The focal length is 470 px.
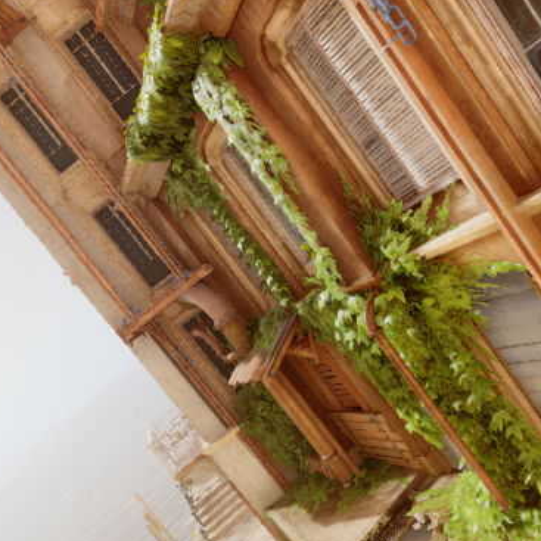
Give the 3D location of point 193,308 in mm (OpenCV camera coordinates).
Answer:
(-2135, 1129, 13226)

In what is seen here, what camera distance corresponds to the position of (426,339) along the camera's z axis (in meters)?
6.96

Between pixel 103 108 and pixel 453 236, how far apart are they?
10.5 metres

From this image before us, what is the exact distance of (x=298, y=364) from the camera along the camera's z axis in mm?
11431

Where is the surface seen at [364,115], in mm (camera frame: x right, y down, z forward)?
(1265, -2029, 6470)

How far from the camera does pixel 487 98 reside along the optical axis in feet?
15.6

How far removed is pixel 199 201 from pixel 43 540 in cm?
8988

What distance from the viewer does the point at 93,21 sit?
13.1 metres

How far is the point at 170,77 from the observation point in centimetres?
738

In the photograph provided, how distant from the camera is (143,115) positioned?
835cm

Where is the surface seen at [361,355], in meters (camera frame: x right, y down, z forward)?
(1.62, 1.54, 8.18)

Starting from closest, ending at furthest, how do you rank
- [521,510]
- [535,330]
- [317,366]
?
[535,330] < [521,510] < [317,366]

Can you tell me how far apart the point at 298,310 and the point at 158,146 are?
4148 mm

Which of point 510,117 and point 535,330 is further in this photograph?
point 535,330

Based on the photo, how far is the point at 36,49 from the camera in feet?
41.8

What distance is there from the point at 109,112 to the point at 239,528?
15.6 m

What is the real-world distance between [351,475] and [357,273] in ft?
20.7

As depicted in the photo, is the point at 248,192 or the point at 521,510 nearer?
the point at 521,510

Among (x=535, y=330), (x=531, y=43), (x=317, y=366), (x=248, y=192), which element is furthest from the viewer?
(x=317, y=366)

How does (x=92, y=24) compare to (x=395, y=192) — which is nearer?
(x=395, y=192)

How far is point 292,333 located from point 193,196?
12.0 feet

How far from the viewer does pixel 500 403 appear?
6.70m

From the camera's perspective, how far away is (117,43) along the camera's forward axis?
12832 millimetres
